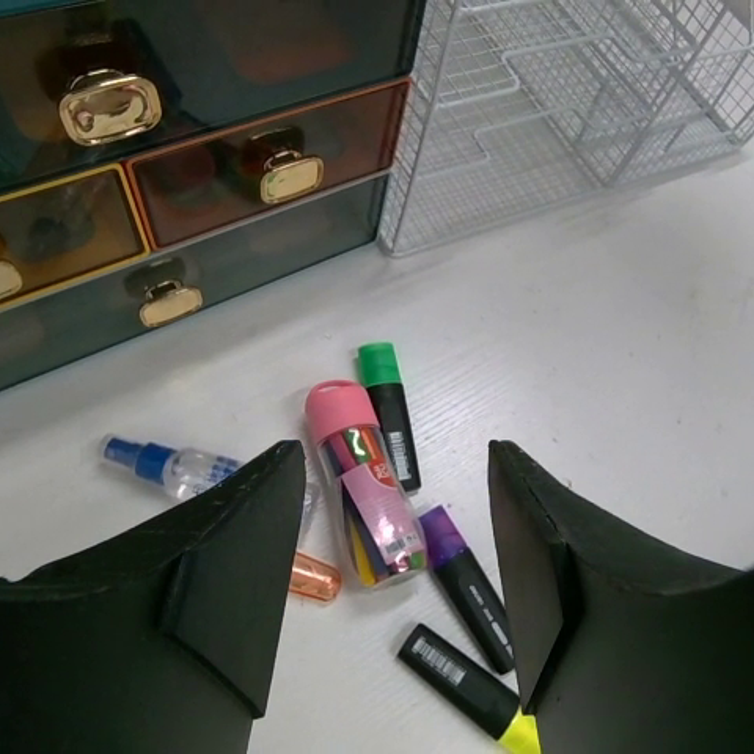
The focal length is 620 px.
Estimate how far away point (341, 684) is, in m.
0.348
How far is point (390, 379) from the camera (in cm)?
41.7
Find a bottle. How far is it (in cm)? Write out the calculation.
Pixel: (377, 525)
Opposite edges: (320, 384), (398, 578)
Size in pixels = √((398 - 320)² + (578 - 384)²) = 209 px
Actual size ≈ 12.7 cm
Depth = focal length · actual size / size in pixels = 620 · 12.7 / 209 = 37.7 cm
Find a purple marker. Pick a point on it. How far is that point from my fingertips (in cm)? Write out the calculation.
Where the fingertips would meet: at (391, 453), depth ≈ 14.9 cm
Purple marker: at (454, 566), depth ≈ 37.2 cm
Forward = object depth - fingertip depth = 37.2 - 14.9 = 22.3 cm
Right of the fingertips ≈ 2.9 cm
Down from the fingertips ≈ 9.3 cm
Distance = √(forward² + right² + down²) = √(22.3² + 2.9² + 9.3²) = 24.3 cm
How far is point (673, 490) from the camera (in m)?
0.437
